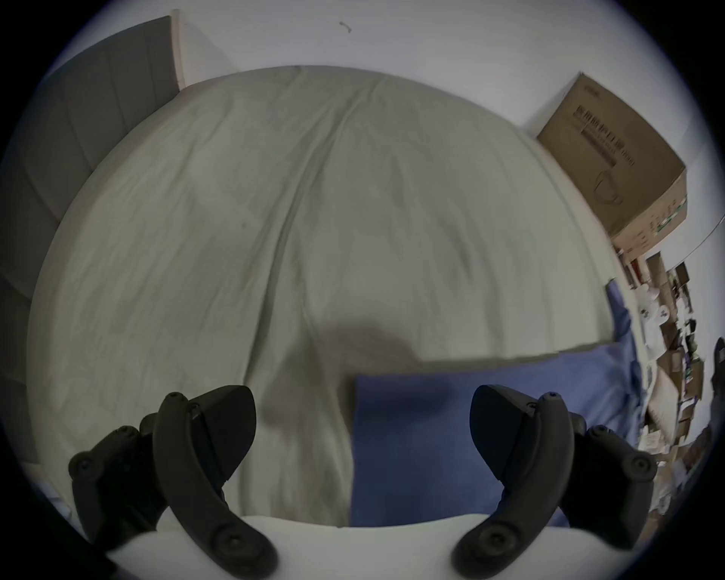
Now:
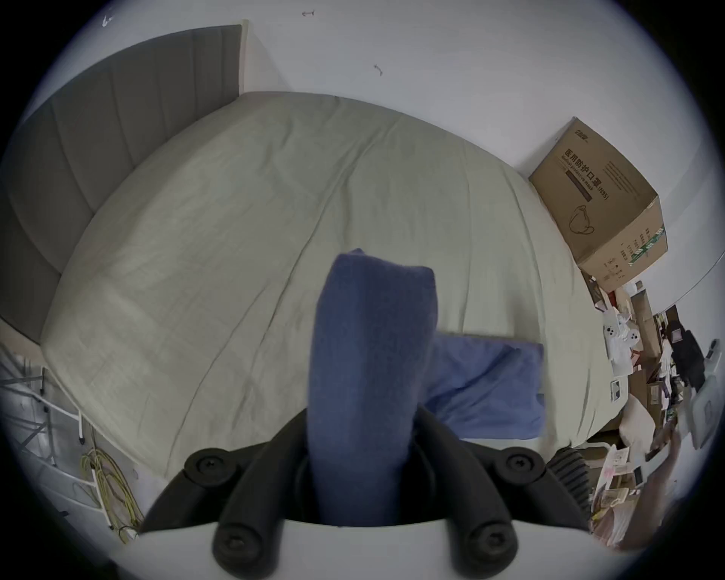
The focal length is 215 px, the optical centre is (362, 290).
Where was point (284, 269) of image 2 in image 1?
hidden
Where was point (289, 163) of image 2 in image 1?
[217, 162]
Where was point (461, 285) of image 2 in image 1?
[545, 346]
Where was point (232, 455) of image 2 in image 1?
on the gripper
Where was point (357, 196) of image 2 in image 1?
[347, 202]
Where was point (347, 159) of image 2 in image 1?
[317, 134]
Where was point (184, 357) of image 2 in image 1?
out of view
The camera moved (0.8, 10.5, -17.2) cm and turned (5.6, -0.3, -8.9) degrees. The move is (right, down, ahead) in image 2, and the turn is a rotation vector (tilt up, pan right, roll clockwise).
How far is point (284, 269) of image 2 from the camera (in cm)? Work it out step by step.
In image 1: hidden, so can't triangulate
Depth: about 25.8 cm
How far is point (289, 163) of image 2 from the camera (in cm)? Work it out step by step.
In image 1: (217, 162)
Lens distortion: too large to triangulate
Depth: about 36.2 cm
